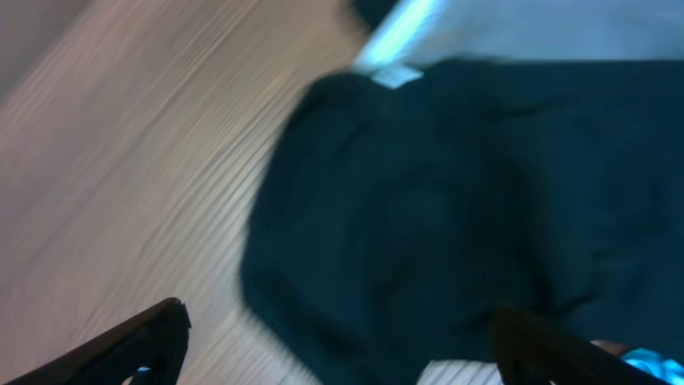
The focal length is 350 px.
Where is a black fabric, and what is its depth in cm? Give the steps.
Pixel: (471, 190)
Endpoints: (462, 62), (462, 358)
Apparent size = 358 - 62 = 296 px
True size ≈ 25.4 cm
Depth = focal length × true size / apparent size = 350 × 25.4 / 296 = 30.0 cm
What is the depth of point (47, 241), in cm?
36.6
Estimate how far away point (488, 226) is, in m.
0.28
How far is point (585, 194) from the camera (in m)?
0.28
